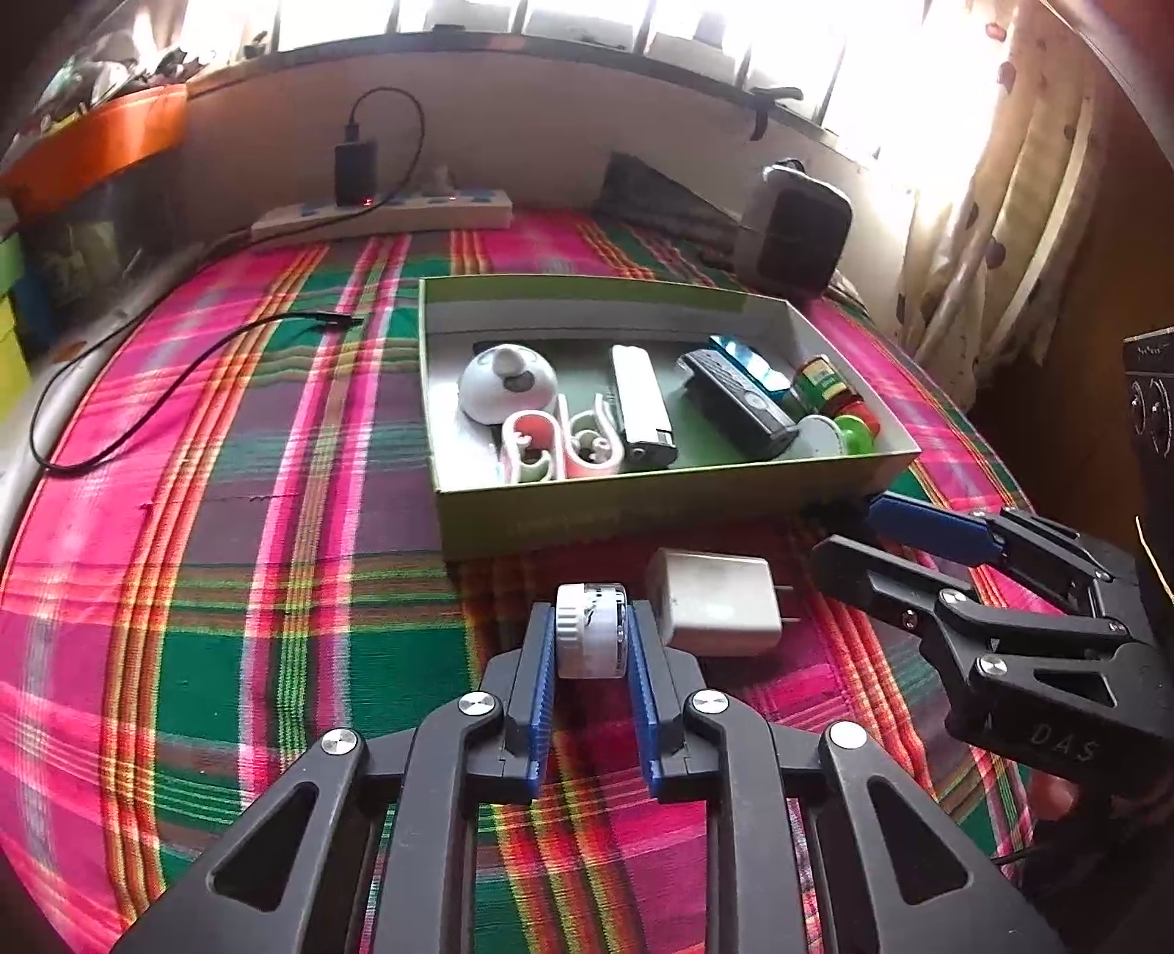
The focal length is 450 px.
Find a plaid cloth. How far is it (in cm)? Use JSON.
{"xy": [242, 588], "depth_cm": 12.1}
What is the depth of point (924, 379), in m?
0.384
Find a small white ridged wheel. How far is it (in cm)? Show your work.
Location: (588, 610)
Opposite edges: (555, 631), (627, 630)
Apparent size = sqrt((627 - 555)**2 + (631 - 630)**2) = 72 px
Physical size ~ 1.8 cm
Distance from the camera = focal length * physical size / apparent size = 450 * 1.8 / 72 = 11.2 cm
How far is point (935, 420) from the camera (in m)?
0.318
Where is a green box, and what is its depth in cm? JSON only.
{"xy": [569, 316], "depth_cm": 24.4}
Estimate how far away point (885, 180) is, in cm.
47.1
